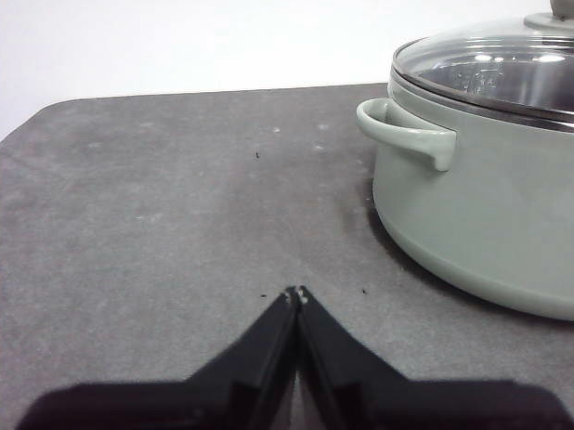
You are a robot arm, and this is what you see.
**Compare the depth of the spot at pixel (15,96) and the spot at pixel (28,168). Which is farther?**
That would be the spot at pixel (15,96).

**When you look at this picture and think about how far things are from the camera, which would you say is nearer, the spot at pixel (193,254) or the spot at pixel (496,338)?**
That would be the spot at pixel (496,338).

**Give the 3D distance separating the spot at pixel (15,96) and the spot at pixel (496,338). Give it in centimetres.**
It's about 80cm.

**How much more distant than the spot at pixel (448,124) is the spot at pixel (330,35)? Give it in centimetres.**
The spot at pixel (330,35) is farther by 50cm.

